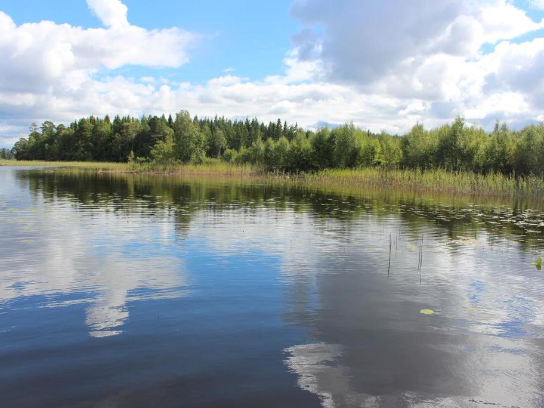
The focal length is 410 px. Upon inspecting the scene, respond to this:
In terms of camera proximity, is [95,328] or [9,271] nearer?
[95,328]

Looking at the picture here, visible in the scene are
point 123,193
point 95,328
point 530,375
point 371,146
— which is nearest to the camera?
point 530,375

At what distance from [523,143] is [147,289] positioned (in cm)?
4536

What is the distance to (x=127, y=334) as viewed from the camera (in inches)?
253

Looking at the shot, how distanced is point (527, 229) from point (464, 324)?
12845 millimetres

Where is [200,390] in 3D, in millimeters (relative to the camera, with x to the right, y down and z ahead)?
(-852, 2228, 4957)

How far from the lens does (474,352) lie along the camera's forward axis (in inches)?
242

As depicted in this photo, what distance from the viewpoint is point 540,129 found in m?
43.6

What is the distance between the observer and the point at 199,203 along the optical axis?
84.1 feet

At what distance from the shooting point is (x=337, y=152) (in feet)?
212

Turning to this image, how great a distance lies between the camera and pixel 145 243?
43.0ft

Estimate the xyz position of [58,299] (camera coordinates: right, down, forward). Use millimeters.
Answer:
(-4072, 1822, 7895)

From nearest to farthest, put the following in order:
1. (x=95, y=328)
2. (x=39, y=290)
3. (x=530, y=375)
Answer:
(x=530, y=375) → (x=95, y=328) → (x=39, y=290)

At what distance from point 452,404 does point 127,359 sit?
4.16m

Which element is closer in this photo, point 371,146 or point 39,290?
point 39,290

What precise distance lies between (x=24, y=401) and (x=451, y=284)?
8395mm

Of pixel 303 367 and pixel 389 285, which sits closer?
pixel 303 367

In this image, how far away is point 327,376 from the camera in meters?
5.38

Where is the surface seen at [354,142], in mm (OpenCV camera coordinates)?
(12501, -9258, 62750)

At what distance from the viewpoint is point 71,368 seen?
536 centimetres

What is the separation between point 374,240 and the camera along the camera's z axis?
14500mm

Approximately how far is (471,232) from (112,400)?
1523cm

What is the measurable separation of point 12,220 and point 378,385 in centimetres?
1702
